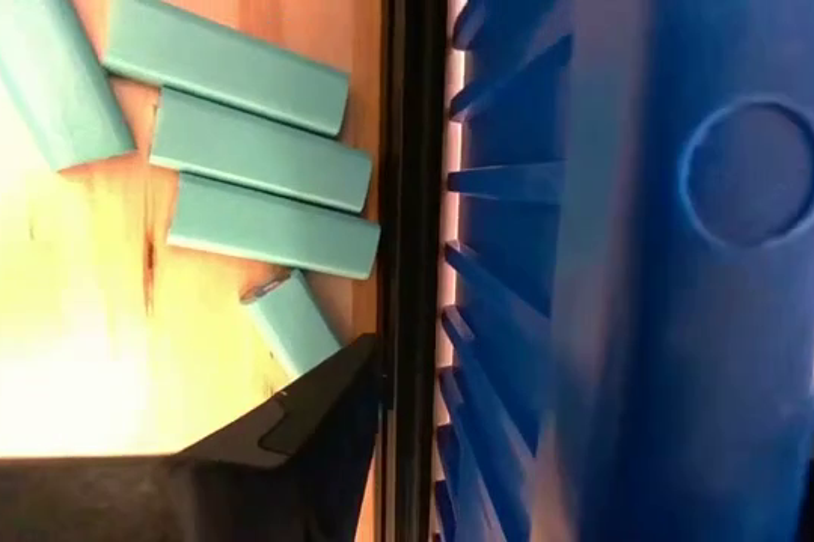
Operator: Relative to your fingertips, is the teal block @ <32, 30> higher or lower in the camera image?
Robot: higher
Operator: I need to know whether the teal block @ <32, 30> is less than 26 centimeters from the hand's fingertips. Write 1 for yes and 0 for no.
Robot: 1
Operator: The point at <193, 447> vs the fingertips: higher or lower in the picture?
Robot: lower
